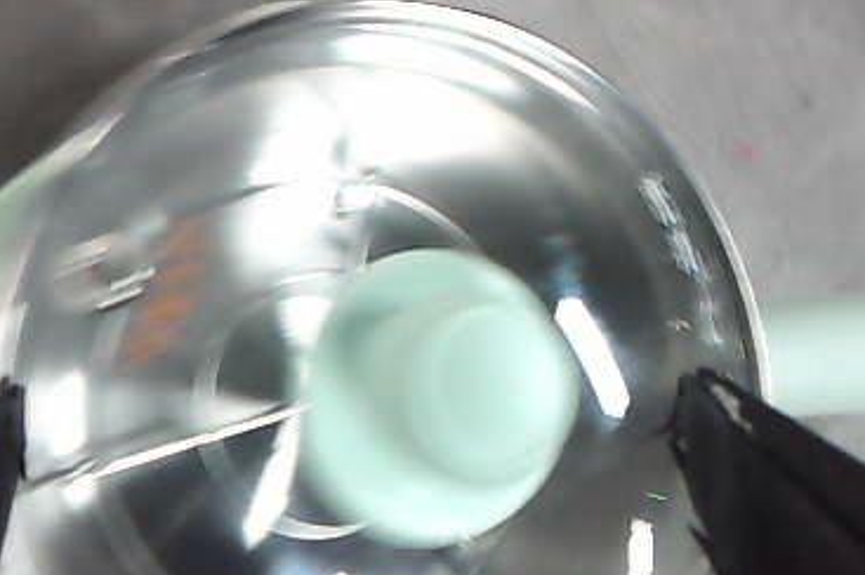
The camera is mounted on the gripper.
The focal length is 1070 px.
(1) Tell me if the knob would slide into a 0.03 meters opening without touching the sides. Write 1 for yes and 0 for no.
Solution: 0
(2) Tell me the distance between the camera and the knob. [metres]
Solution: About 0.165 meters.
